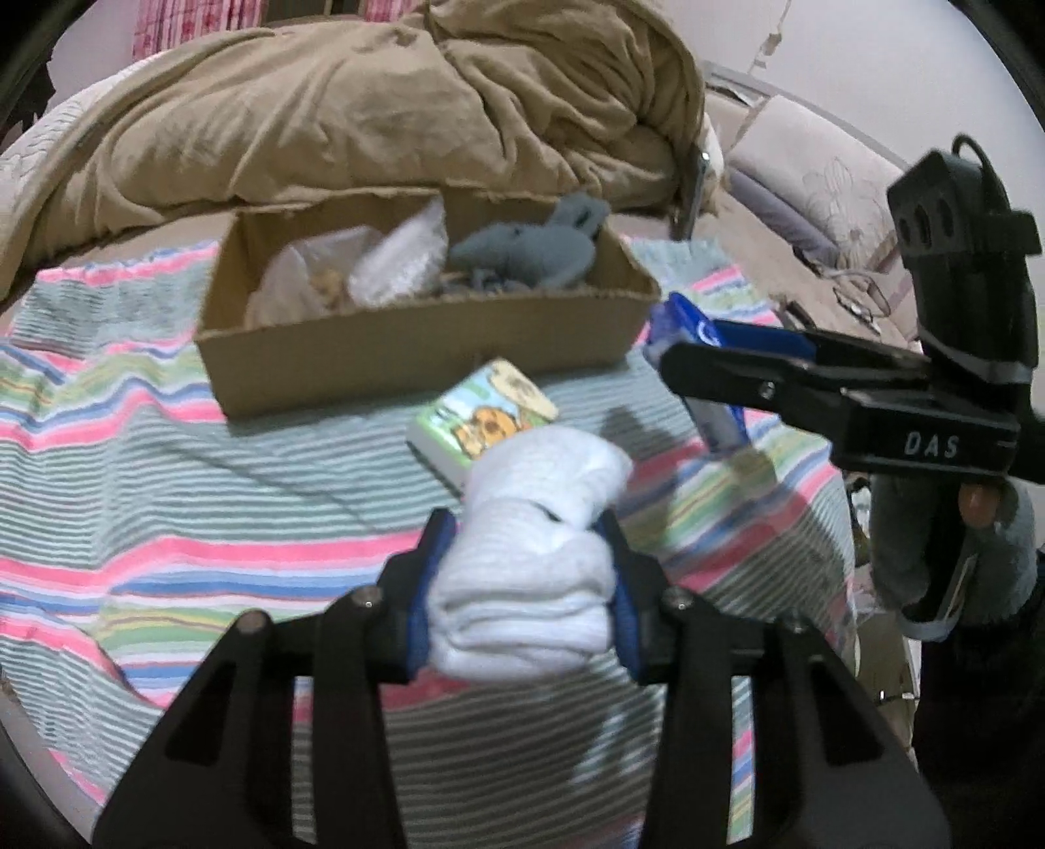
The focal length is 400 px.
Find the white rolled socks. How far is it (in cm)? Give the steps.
Pixel: (530, 556)
Opposite edges: (452, 545), (613, 565)
Apparent span = √((613 − 452)² + (565 − 545)²) = 162 px
Actual span ≈ 3.9 cm
Depth = focal length × actual span / apparent span = 400 × 3.9 / 162 = 9.6 cm
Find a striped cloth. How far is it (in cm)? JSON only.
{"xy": [196, 523], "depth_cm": 13.6}
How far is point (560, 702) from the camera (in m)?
0.130
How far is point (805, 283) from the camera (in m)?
0.686
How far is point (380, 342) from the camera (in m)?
0.173
